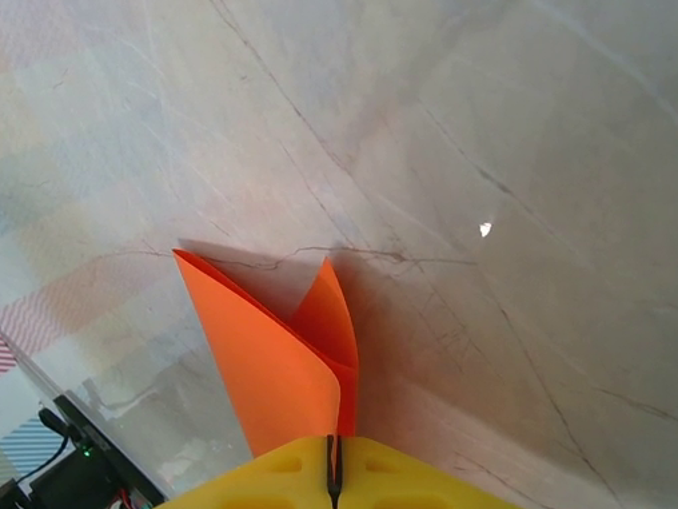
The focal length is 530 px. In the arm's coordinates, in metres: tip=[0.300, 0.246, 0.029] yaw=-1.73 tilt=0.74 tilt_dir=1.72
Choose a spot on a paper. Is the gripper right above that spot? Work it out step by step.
Paper: at (287, 373)
Spot straight below the gripper: (404, 394)
Gap right in the image: about -0.027 m
Gap up in the image: about -0.008 m (measured in the arm's xy plane; from this camera angle, the point appears above the landing spot)
Image right, in the arm's axes = (cos(yaw), sin(yaw)) = (cos(-1.73), sin(-1.73)) = (-0.159, -0.987)
Image up, in the arm's axes = (-sin(yaw), cos(yaw)) = (0.987, -0.159)
Move = gap right * image right + gap up * image up = -0.027 * (-0.159, -0.987) + (-0.008) * (0.987, -0.159) = (-0.004, 0.028) m
Goal = tip + move = (0.300, 0.246) + (-0.004, 0.028) = (0.296, 0.274) m
Distance to move = sqrt((-0.004)^2 + 0.028^2) = 0.028 m
Lined up (within 0.02 m)? 0.028 >= 0.02, so no
